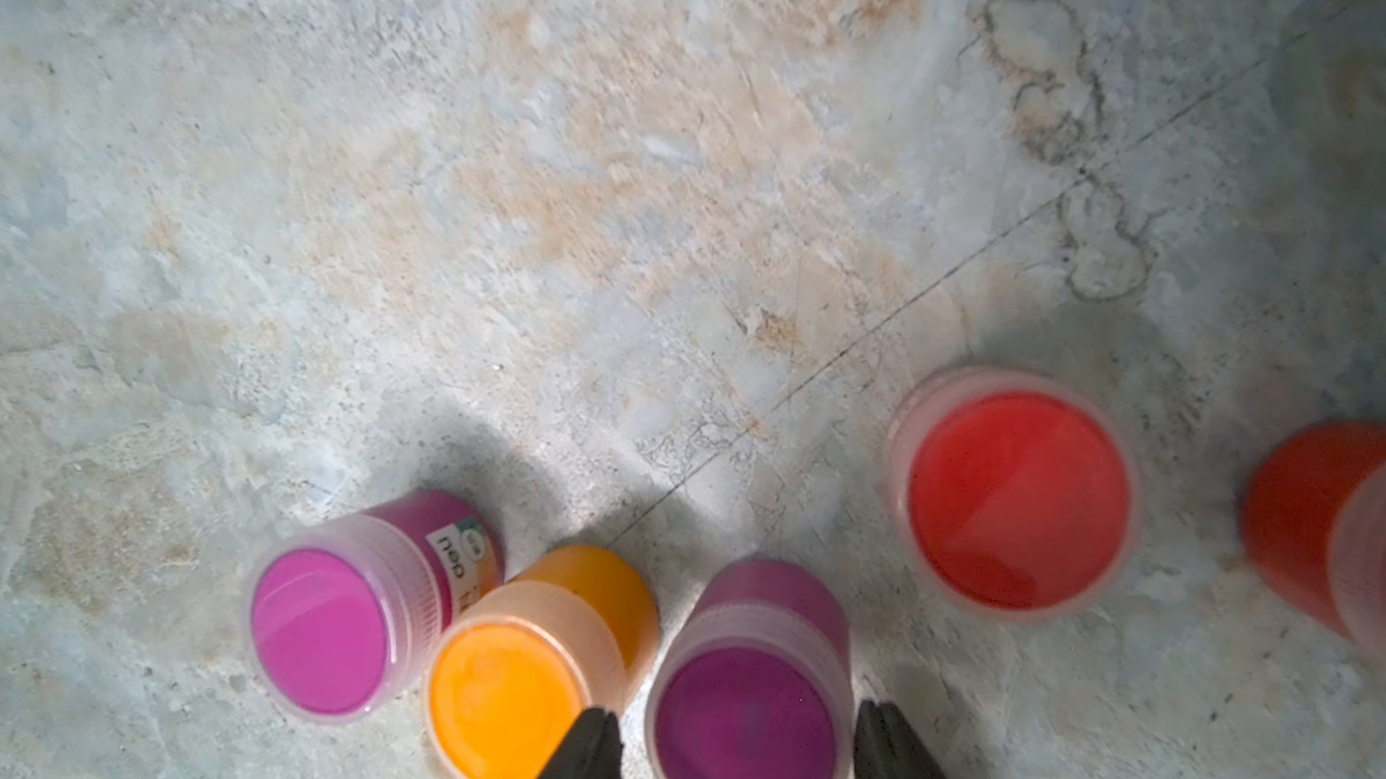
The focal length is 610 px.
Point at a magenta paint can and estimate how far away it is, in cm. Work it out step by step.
Position in the image: (749, 717)
Opposite edges: (648, 702), (852, 702)
Span in pixels = 852 - 648 = 204 px
True span ≈ 3.2 cm
Depth = focal length · true span / span in pixels = 610 · 3.2 / 204 = 9.6 cm
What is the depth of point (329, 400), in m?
0.143
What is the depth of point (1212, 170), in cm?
10.7
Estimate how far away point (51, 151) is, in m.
0.153
